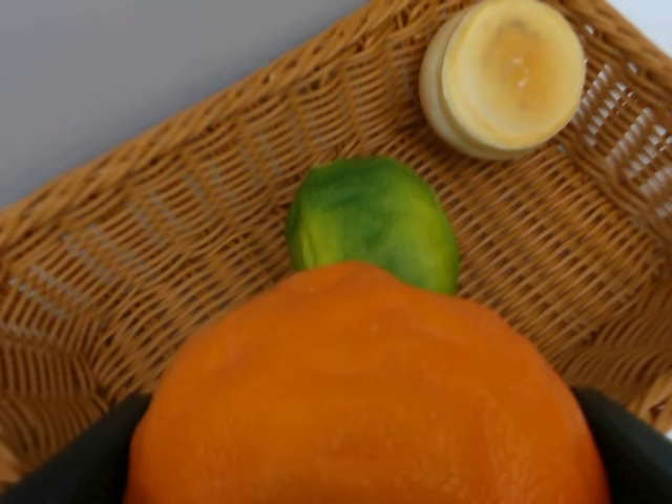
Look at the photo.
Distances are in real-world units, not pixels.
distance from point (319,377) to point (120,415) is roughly 0.044 m
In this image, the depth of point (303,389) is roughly 0.081 m.
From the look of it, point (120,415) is 0.108 m from the camera.
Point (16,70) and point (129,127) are 0.048 m apart.
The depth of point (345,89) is 0.272 m.
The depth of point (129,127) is 0.254 m.
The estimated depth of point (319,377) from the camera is 0.083 m.
